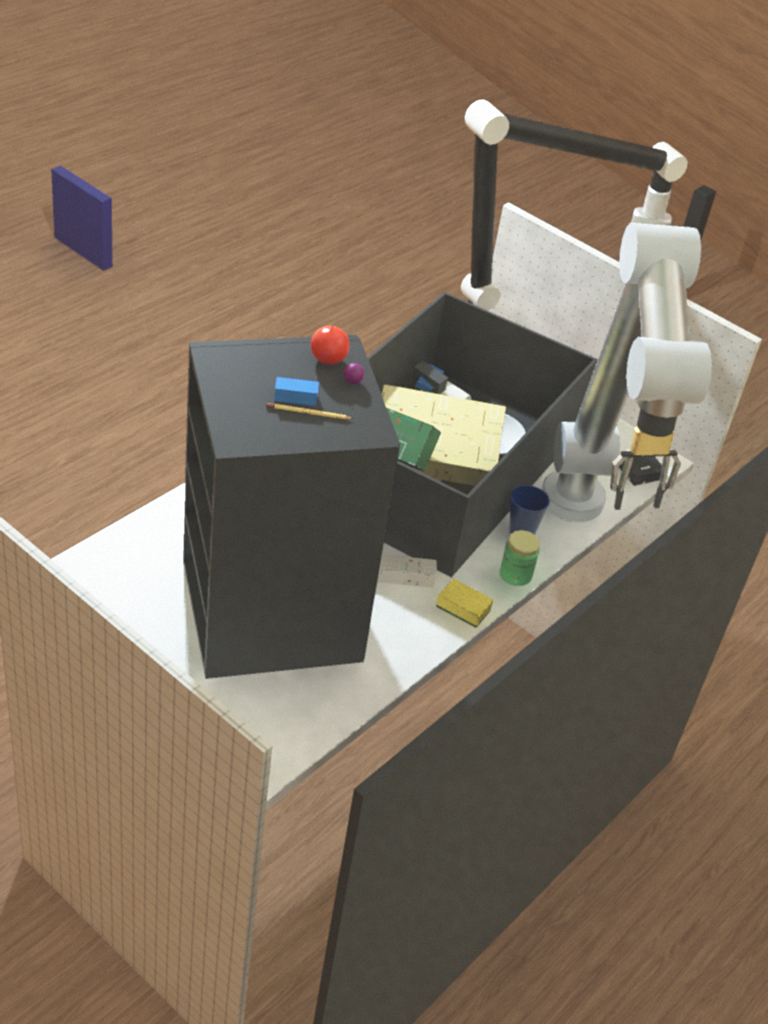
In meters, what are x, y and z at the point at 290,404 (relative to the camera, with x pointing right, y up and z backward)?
(-0.157, 0.181, -2.323)

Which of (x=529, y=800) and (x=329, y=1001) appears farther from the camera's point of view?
(x=529, y=800)

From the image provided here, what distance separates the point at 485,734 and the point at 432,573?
19.18 inches

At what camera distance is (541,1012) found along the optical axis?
314.8 centimetres

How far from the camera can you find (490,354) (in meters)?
3.233

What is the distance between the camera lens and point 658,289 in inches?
96.09

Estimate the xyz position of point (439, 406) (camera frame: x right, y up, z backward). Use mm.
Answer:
(121, 231, -3016)

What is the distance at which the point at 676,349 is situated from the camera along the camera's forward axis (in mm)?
2372

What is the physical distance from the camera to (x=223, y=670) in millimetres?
2551

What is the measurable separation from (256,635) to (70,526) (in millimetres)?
1774

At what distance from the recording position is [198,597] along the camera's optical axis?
8.808 ft

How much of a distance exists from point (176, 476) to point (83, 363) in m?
0.657

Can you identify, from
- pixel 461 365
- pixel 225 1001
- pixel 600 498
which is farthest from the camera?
pixel 461 365

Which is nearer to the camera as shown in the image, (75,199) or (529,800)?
(529,800)

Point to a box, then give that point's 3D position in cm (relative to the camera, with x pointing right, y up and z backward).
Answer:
(644, 470), at (58.9, 9.4, -311.9)

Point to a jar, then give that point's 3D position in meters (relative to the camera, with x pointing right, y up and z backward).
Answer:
[519, 558], at (0.273, -0.094, -2.777)

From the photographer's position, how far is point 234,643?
2507mm

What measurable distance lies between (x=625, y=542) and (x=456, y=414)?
815mm

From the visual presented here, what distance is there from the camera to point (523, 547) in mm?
2774
